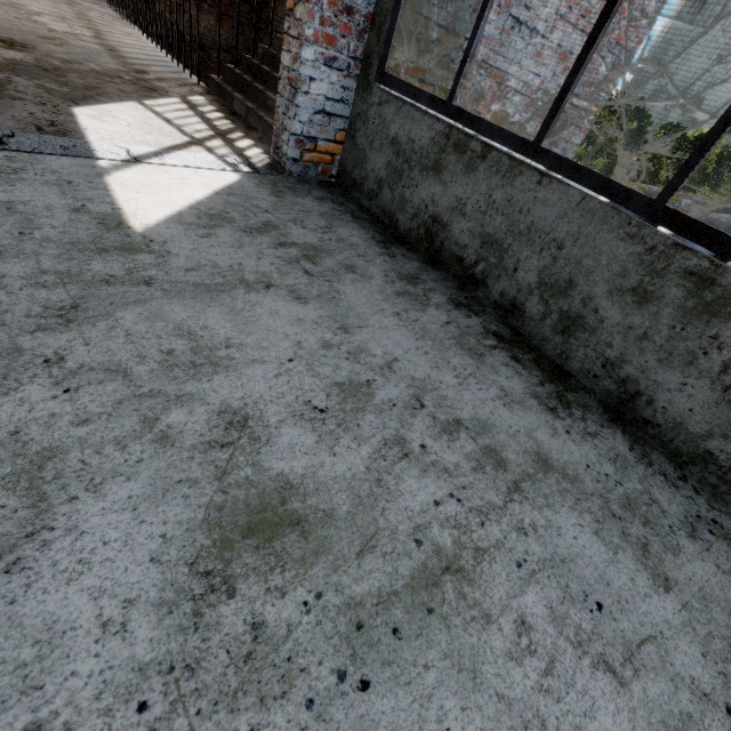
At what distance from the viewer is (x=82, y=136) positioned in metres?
2.48

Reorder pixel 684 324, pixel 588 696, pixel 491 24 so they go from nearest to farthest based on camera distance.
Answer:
pixel 588 696, pixel 684 324, pixel 491 24

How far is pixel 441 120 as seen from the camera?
2.41m

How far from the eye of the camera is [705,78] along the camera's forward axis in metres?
57.7

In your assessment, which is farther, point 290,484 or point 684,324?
point 684,324

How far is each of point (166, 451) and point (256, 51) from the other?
1386cm

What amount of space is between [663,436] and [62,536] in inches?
95.6

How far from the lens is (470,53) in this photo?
7.15 ft

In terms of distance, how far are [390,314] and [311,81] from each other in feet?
6.71

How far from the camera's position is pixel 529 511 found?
133 centimetres

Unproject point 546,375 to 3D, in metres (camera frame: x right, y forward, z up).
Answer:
(1.01, 2.04, -0.05)

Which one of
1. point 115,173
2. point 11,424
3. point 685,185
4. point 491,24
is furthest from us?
point 685,185

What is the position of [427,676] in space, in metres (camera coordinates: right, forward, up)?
(0.15, 0.88, -0.75)

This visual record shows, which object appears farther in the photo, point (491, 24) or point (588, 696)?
point (491, 24)

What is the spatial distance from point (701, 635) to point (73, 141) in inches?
157

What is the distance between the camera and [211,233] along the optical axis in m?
2.08

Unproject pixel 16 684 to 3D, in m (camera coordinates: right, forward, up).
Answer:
(-0.66, 0.69, -0.60)

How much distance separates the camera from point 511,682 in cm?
93

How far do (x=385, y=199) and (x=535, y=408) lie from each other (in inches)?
81.1

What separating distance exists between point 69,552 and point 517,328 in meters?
2.32

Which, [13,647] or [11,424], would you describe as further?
[11,424]

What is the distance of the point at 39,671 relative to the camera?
0.71 meters

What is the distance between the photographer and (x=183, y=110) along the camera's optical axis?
11.8 feet
